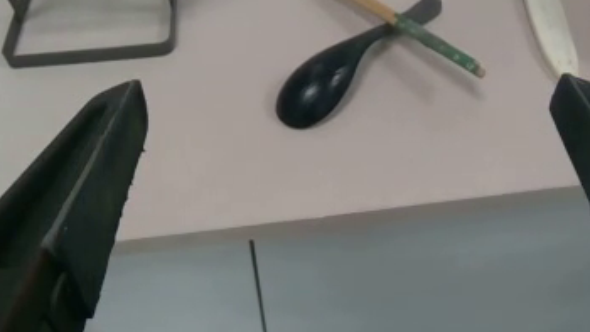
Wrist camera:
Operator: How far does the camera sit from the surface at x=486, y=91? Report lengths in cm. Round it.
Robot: It's roughly 37 centimeters from the lens.
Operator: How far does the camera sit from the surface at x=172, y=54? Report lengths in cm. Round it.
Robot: It's roughly 39 centimeters from the lens.
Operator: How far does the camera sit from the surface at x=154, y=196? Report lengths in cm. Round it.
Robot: It's roughly 33 centimeters from the lens.
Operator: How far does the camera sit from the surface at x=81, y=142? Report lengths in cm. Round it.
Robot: It's roughly 10 centimeters from the lens.
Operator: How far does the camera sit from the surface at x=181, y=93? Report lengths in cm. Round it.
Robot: It's roughly 37 centimeters from the lens.
